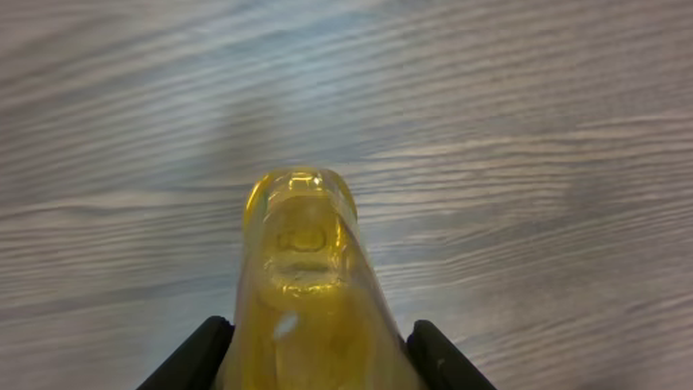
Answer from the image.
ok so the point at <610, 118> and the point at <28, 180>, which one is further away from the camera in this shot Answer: point at <610, 118>
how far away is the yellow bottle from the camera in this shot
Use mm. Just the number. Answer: 82
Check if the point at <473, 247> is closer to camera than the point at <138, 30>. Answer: No
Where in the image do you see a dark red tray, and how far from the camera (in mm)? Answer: Not visible
